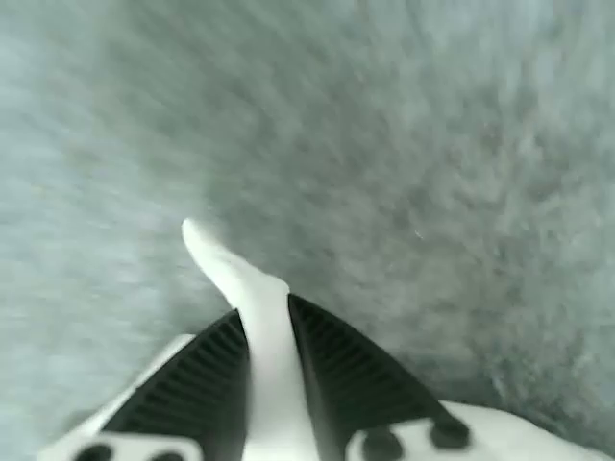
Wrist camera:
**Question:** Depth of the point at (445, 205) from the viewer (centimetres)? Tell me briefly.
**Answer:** The point at (445, 205) lies at roughly 15.2 centimetres from the camera.

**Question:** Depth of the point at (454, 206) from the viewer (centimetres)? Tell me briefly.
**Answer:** The point at (454, 206) lies at roughly 15.2 centimetres from the camera.

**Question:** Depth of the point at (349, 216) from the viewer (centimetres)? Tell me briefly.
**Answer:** The point at (349, 216) lies at roughly 15.7 centimetres from the camera.

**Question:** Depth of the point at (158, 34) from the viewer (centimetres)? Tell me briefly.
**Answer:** The point at (158, 34) lies at roughly 14.2 centimetres from the camera.

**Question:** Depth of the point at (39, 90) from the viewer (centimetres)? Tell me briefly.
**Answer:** The point at (39, 90) lies at roughly 15.2 centimetres from the camera.

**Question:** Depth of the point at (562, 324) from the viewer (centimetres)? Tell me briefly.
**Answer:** The point at (562, 324) lies at roughly 16.2 centimetres from the camera.

